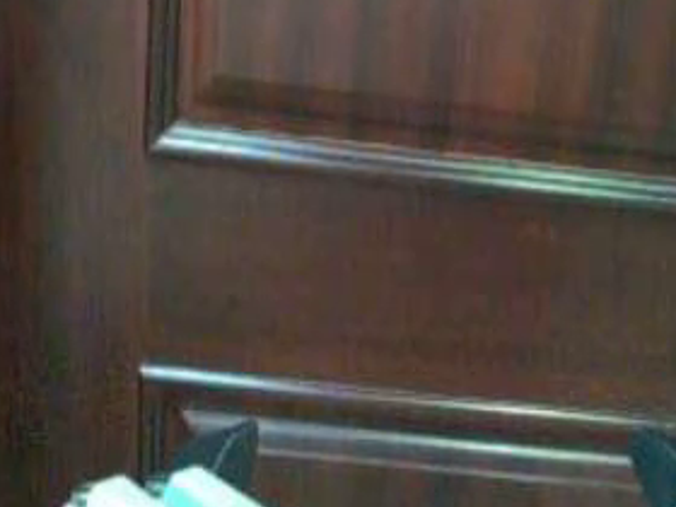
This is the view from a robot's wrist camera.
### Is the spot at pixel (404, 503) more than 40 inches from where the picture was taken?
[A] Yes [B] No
[B]

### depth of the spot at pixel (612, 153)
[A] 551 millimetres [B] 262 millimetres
[A]

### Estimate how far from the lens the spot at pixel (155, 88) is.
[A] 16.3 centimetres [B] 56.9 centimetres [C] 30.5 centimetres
[B]

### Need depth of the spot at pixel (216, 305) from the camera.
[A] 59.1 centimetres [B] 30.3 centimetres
[A]

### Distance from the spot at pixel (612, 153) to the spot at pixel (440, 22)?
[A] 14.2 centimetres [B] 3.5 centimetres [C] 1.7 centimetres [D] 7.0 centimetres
[A]

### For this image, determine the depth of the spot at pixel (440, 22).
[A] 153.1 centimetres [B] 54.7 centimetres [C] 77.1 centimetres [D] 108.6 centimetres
[B]

